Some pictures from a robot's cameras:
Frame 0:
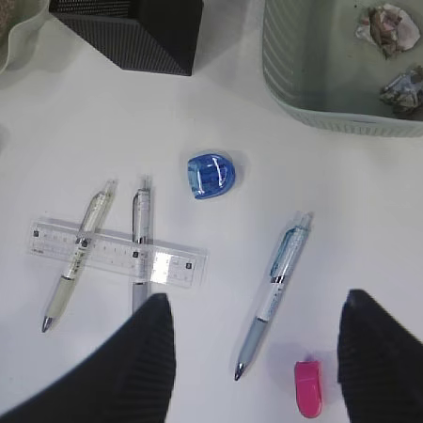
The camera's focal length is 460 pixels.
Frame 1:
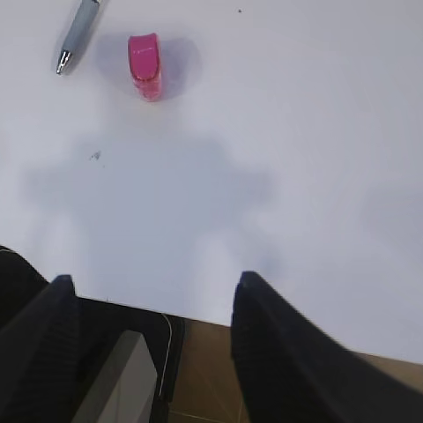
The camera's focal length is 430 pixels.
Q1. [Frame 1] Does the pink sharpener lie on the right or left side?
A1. Left

